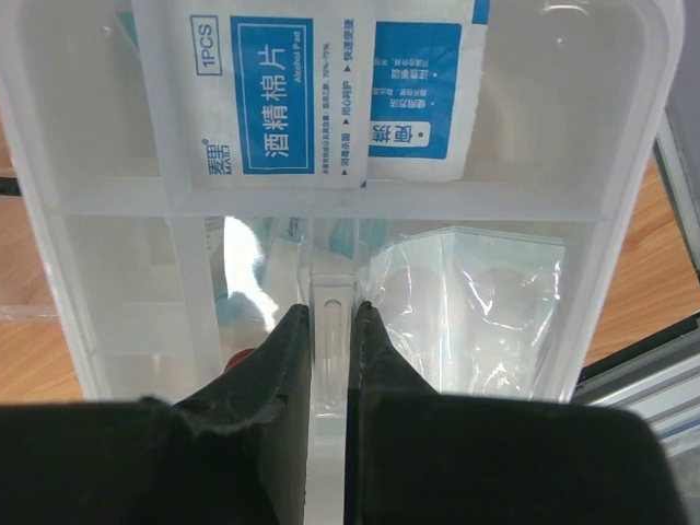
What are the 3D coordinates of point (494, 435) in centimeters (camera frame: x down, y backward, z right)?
(1.2, -3.2, 1.0)

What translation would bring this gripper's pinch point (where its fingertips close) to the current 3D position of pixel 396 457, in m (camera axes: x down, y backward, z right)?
(-0.004, 0.117, 0.011)

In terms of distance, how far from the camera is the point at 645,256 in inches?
11.17

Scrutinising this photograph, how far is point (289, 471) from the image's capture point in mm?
93

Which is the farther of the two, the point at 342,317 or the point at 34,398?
the point at 34,398

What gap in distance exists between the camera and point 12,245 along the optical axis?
0.852 ft

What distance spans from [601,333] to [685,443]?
5.62 inches

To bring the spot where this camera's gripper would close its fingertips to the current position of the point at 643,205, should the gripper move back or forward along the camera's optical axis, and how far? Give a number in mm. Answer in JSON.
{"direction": "forward", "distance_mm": 120}

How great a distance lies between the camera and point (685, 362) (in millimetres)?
328

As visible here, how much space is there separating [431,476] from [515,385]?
0.176 metres

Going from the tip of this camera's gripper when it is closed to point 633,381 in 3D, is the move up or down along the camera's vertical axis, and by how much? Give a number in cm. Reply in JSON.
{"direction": "down", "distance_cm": 6.8}

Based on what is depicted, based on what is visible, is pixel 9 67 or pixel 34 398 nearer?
pixel 9 67

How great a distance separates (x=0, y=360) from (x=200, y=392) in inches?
11.62

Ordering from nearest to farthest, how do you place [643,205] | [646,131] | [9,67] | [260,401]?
[260,401]
[9,67]
[646,131]
[643,205]

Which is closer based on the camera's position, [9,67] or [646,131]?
[9,67]

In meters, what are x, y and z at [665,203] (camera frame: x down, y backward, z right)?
(-0.034, -0.269, 0.181)

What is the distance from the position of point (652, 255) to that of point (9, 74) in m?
0.319

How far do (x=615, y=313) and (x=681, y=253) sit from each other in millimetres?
52

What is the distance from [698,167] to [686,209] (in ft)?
0.117

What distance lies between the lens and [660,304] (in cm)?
30.1

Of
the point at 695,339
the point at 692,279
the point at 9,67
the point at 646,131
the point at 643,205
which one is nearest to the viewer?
the point at 9,67

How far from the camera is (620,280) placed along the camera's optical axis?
0.956ft

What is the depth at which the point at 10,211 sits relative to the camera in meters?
0.251

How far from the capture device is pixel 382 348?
10.4 cm

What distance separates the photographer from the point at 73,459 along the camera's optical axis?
0.031 meters

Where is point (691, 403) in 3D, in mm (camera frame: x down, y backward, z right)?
(104, -346, 252)

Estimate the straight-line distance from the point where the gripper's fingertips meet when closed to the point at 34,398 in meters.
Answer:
0.273
